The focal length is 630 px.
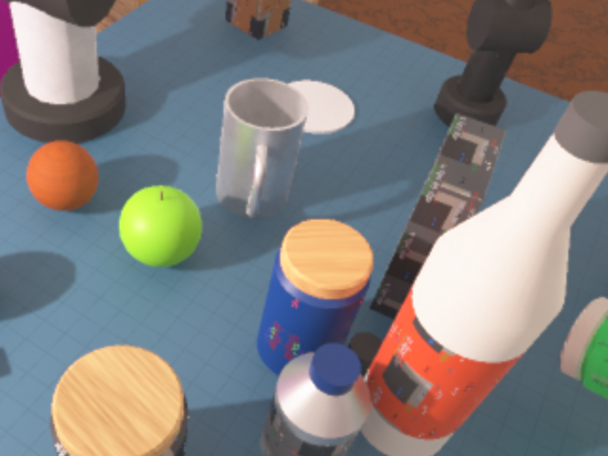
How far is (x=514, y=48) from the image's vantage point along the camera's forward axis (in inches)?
28.17

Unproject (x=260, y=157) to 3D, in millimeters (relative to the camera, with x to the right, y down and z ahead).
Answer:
(-40, -60, 549)

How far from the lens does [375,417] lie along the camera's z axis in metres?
0.472

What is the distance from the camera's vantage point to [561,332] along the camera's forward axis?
0.606m

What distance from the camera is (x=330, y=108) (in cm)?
76.9

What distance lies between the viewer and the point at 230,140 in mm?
575

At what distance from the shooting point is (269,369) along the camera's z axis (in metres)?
0.520

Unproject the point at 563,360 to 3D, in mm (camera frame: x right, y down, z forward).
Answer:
(188, 99, 492)

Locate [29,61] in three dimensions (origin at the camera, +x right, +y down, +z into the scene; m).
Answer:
(-0.279, -0.169, 0.614)

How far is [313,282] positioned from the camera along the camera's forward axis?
0.423m

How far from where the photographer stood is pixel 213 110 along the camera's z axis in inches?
29.01

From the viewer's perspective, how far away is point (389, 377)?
0.441 metres
